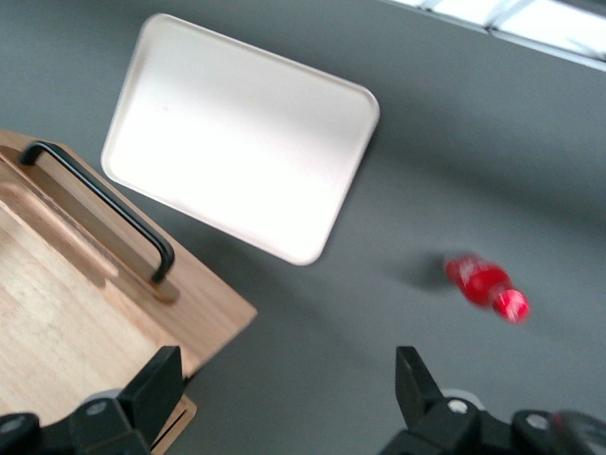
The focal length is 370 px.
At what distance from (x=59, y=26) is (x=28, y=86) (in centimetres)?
11.2

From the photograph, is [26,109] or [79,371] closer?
[79,371]

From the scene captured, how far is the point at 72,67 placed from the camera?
1.927 ft

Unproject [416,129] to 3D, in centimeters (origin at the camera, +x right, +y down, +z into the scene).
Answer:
(15.4, -13.9, 51.4)

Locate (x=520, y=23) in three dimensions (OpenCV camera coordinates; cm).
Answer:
(28.6, -27.5, 48.4)

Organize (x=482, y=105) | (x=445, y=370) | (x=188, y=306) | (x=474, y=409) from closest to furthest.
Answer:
1. (x=474, y=409)
2. (x=188, y=306)
3. (x=482, y=105)
4. (x=445, y=370)

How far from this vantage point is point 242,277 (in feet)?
1.868

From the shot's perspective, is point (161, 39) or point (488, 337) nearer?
point (488, 337)

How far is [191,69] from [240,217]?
239mm

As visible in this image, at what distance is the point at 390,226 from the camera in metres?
0.530

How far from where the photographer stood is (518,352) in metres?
0.516

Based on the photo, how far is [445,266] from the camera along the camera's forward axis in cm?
52.3

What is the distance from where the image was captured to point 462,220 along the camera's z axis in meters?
0.514

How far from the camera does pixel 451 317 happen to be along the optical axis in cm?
52.7

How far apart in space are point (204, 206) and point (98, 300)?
0.245m

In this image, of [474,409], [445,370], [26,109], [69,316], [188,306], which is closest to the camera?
[474,409]

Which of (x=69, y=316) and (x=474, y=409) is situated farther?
(x=69, y=316)

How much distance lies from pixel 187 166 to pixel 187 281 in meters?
0.272

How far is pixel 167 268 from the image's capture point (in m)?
0.302

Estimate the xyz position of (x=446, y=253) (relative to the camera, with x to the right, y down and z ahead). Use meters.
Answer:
(0.199, 0.037, 0.522)

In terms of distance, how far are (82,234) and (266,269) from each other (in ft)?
0.992

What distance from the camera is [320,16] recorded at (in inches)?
20.52

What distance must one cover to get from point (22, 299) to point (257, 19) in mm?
469
